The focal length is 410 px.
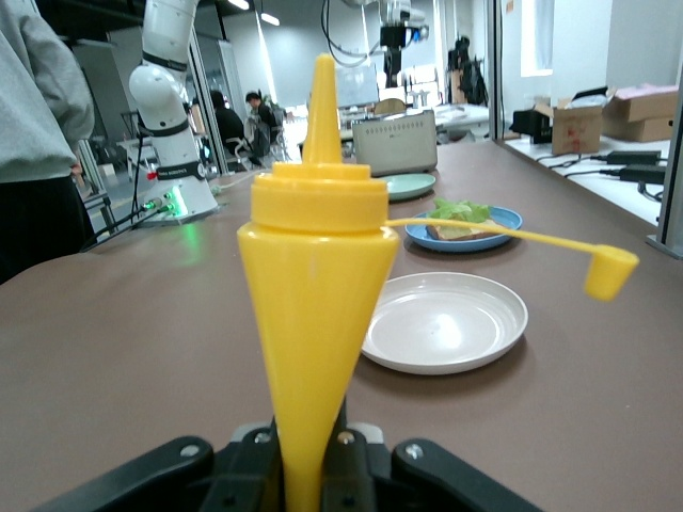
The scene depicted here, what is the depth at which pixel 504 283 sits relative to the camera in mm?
550

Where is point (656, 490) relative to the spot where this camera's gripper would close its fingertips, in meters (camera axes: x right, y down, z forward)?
(0.213, 0.091, 0.102)

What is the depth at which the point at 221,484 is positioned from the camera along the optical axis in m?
0.092

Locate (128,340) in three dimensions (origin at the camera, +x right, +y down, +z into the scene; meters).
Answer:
(-0.290, 0.112, 0.552)

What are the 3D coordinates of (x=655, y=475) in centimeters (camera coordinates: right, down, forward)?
(20.9, 14.6, 27.5)

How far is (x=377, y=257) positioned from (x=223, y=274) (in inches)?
25.96

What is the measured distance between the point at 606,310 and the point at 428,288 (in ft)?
0.664

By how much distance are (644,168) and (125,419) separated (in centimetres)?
104.7

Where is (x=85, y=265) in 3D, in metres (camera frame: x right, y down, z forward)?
(-0.568, 0.016, 0.900)

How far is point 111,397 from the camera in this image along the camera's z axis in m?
0.442

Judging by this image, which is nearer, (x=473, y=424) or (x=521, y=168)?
(x=473, y=424)

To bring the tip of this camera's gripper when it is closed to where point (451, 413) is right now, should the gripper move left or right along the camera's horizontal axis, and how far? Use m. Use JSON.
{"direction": "right", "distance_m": 0.103}

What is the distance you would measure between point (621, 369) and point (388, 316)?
0.781 feet

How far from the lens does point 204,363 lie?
0.477 metres

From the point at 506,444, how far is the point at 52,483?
373 millimetres

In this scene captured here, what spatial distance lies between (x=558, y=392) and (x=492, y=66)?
1.492m

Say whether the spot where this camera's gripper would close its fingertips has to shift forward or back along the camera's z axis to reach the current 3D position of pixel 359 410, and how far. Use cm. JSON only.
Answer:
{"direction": "forward", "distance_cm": 20.7}

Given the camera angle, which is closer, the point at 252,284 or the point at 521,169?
the point at 252,284

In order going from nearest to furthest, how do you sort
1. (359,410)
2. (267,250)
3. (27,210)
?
1. (267,250)
2. (359,410)
3. (27,210)

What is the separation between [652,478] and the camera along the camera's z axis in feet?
0.895

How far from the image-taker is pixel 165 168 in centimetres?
111.9

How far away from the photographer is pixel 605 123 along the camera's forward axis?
1343 millimetres

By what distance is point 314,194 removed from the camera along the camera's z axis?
0.327ft

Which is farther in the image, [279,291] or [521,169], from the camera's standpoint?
[521,169]

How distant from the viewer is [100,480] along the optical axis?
98 millimetres

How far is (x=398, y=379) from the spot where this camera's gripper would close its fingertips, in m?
0.254

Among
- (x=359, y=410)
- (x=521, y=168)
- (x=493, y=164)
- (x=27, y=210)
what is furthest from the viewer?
(x=493, y=164)
